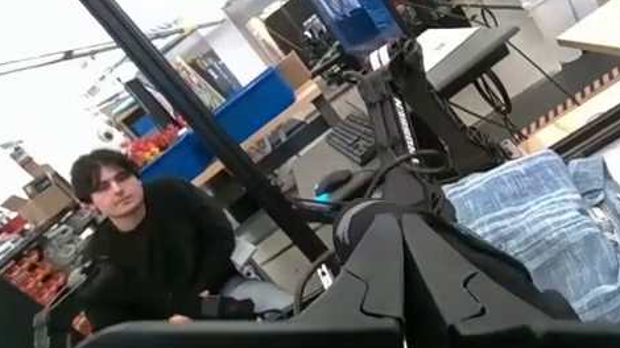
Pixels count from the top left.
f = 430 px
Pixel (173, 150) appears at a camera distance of 2.35 m.
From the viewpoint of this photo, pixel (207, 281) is 1.72 m away.
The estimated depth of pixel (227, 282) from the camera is 1.78 m.
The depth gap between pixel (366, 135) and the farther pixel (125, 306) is 0.28 m.
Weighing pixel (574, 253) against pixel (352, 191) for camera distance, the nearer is pixel (574, 253).
